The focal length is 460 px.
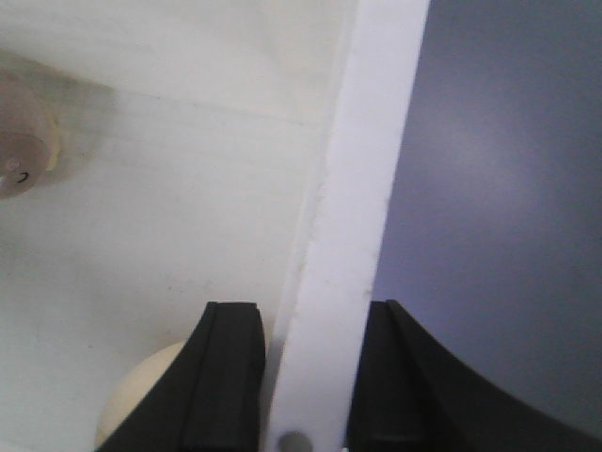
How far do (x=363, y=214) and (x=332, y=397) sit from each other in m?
0.032

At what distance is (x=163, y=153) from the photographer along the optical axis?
332mm

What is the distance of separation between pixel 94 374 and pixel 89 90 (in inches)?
7.81

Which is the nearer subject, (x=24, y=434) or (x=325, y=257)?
(x=325, y=257)

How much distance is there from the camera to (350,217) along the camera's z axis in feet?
0.282

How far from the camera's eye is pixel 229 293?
1.036 ft

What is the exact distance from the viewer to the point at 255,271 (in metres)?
0.320

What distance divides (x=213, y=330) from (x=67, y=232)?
28.1 centimetres

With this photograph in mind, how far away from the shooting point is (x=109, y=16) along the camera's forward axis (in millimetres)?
226

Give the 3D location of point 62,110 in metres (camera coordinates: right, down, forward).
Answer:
(-0.180, -0.076, 0.355)

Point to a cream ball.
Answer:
(142, 395)

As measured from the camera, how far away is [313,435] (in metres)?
0.078

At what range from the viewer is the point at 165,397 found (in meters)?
0.078

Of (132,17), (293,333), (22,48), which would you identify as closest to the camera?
(293,333)

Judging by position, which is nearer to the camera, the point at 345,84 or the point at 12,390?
the point at 345,84

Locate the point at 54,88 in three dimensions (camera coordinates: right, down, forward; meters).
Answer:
(-0.184, -0.091, 0.350)

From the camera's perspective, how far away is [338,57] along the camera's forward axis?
9.2 centimetres

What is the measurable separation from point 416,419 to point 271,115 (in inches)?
9.94
